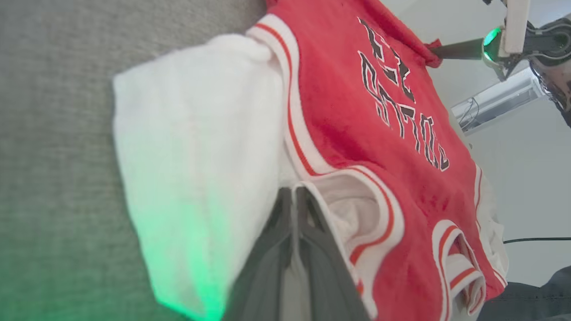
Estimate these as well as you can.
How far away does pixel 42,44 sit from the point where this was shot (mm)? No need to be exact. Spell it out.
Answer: seventy-two millimetres
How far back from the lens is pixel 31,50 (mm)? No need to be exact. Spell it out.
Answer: seventy millimetres
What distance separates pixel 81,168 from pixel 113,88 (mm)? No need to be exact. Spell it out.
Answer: twenty-eight millimetres
